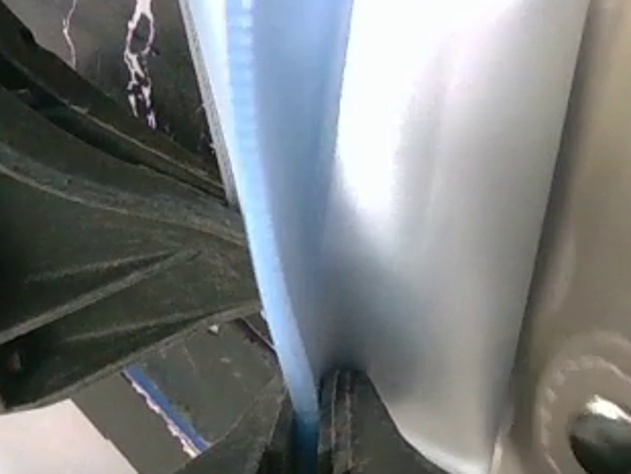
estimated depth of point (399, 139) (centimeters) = 13.4
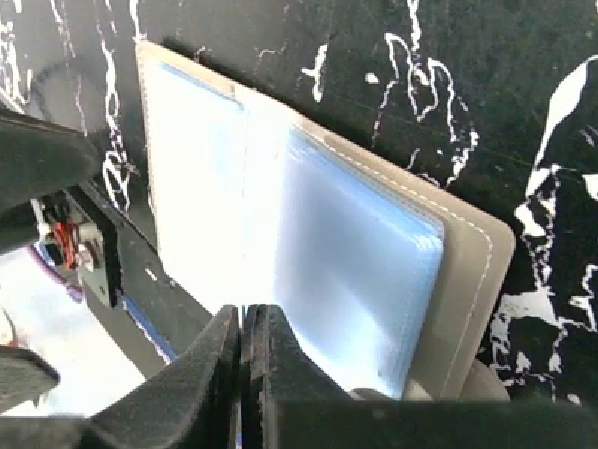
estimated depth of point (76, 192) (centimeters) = 35.5
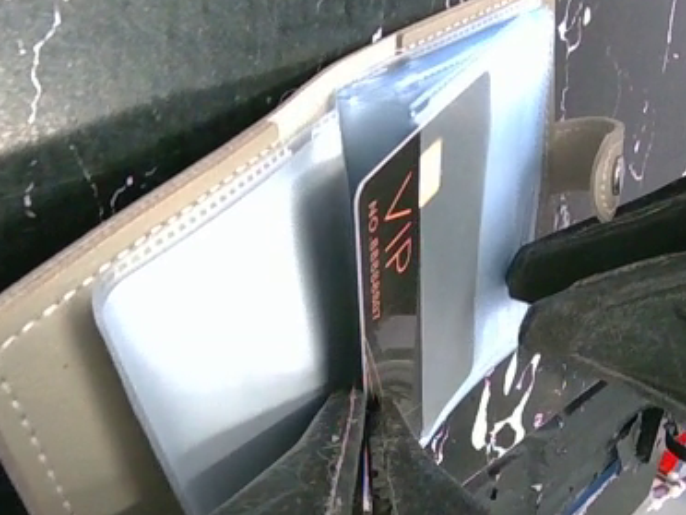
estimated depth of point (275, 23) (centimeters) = 12.3
